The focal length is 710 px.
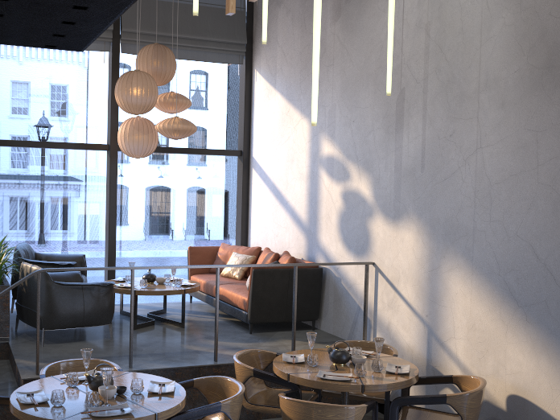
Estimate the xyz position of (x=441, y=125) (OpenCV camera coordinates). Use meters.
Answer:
(1.34, -0.71, 6.03)

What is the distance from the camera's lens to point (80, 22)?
89 cm

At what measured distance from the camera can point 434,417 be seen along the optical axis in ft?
17.5

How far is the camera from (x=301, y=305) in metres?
7.67

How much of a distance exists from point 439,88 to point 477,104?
0.50 m

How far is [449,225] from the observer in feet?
19.4

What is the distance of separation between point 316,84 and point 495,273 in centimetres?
203

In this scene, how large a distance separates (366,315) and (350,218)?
1026mm

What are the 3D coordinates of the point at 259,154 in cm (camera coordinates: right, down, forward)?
(-27, -73, 943)

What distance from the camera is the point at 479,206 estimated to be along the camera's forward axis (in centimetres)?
560

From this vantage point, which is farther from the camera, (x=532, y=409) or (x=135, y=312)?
(x=135, y=312)

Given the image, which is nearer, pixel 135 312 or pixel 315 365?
pixel 315 365

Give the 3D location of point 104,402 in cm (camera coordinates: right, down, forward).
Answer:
(-107, 118, 430)

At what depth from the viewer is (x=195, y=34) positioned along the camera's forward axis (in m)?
9.27

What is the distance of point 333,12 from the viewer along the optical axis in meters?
7.69

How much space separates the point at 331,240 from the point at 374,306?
104 cm

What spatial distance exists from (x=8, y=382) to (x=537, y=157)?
15.1 feet

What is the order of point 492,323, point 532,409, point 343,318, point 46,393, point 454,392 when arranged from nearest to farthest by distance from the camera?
point 46,393, point 532,409, point 492,323, point 454,392, point 343,318

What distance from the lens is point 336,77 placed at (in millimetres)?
7611

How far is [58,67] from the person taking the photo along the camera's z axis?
81.9 ft

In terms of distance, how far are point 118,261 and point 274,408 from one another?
50.7ft

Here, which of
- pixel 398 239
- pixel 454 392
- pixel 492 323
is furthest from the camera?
pixel 398 239

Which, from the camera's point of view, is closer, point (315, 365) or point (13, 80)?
point (315, 365)
